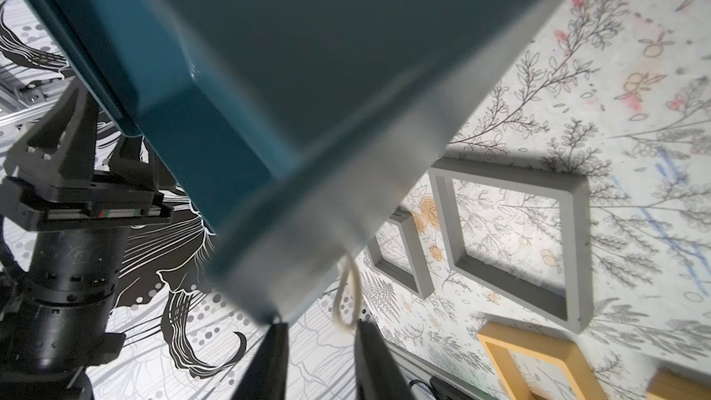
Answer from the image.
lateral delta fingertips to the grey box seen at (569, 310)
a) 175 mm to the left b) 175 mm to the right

b

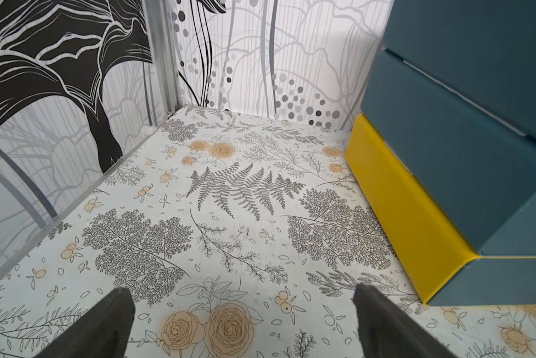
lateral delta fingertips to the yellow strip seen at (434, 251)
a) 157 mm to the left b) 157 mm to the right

b

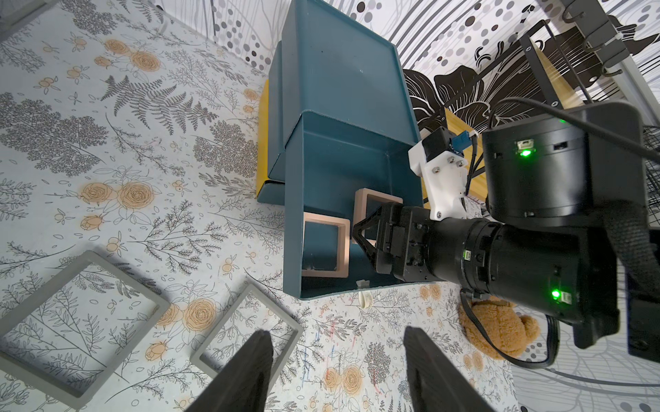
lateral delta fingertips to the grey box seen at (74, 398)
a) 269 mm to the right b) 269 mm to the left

b

